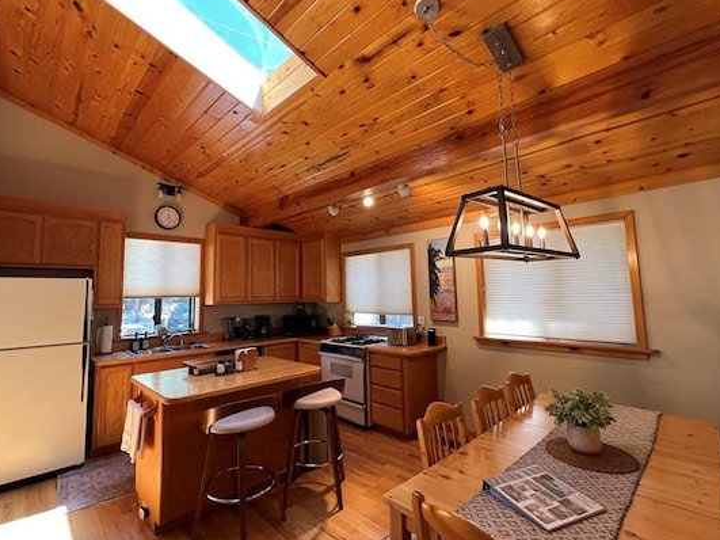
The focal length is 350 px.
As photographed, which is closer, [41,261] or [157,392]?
[157,392]

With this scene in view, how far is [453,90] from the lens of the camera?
2263mm

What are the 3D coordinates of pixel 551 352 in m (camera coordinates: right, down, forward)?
(1.71, 0.73, 3.35)

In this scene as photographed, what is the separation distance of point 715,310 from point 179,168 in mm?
5015

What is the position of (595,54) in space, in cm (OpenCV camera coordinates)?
(124, -115, 194)

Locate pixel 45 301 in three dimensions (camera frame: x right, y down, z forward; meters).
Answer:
(-2.63, 0.26, 2.78)

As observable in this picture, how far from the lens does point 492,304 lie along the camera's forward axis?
3.71 meters

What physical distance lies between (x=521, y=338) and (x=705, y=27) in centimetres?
251

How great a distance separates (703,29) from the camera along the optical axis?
1.75 meters

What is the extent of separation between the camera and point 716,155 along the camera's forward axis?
2.50 meters

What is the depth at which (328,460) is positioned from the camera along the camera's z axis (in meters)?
2.84

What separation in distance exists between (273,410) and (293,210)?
94.6 inches

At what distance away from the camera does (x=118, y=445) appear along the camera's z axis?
129 inches

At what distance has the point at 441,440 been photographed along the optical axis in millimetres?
1899

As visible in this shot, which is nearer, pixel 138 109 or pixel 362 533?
pixel 362 533

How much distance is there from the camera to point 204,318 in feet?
14.5

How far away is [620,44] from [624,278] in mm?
1847

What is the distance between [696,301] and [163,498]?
3.82m

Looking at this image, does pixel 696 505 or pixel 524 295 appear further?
pixel 524 295

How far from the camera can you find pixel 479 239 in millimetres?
3758

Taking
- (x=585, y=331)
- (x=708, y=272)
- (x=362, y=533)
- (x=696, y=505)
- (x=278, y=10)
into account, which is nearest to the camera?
(x=696, y=505)

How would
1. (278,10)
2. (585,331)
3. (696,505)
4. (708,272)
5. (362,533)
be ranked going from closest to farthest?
(696,505), (278,10), (362,533), (708,272), (585,331)

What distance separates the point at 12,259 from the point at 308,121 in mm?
2846
